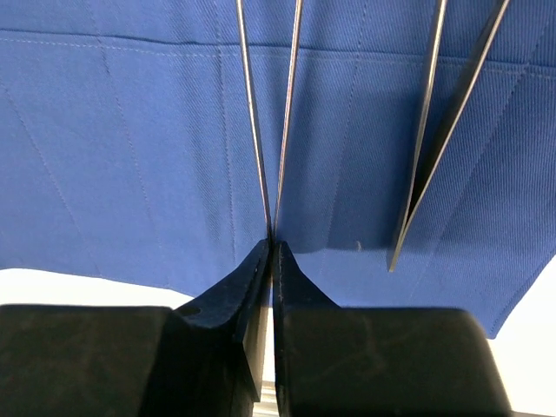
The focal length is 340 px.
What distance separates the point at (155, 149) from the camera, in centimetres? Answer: The point at (155, 149) sits about 12.7 cm away.
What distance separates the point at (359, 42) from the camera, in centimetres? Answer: The point at (359, 42) sits about 9.4 cm away.
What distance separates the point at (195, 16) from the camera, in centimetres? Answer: The point at (195, 16) sits about 9.5 cm away.
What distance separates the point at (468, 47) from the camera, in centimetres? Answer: The point at (468, 47) sits about 9.1 cm away.
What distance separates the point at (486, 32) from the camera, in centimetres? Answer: The point at (486, 32) sits about 8.7 cm away.
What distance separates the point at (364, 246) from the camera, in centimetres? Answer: The point at (364, 246) sits about 14.6 cm away.
